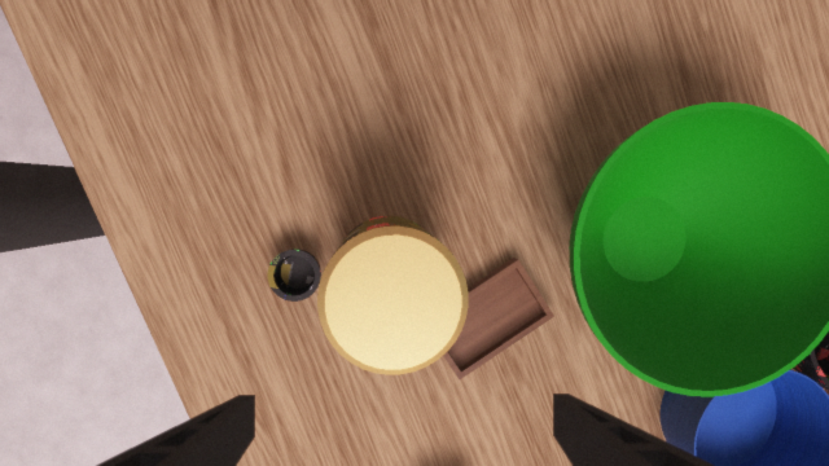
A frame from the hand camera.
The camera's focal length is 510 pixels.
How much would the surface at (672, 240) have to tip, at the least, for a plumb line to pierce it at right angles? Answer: 0 deg
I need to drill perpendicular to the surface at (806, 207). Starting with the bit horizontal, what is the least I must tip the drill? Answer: 22 deg
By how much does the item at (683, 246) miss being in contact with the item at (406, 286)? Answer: 2.5in
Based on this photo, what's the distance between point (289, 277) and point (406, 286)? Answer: 5.1in
